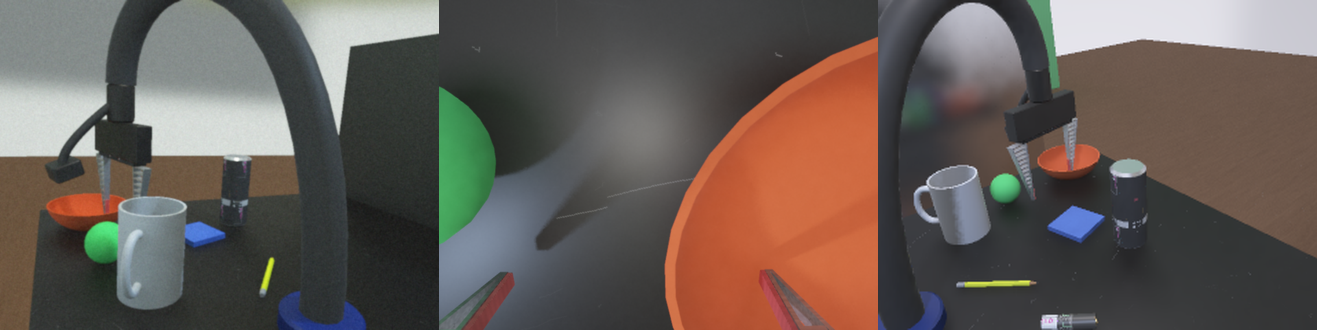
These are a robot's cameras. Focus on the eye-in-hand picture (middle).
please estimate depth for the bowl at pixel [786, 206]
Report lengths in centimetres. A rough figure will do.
11

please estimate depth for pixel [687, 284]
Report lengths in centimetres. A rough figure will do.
9

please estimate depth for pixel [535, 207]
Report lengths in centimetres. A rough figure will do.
12

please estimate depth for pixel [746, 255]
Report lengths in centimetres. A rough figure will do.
12

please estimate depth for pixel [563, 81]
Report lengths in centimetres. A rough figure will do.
10

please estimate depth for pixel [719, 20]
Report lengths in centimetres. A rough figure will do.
10

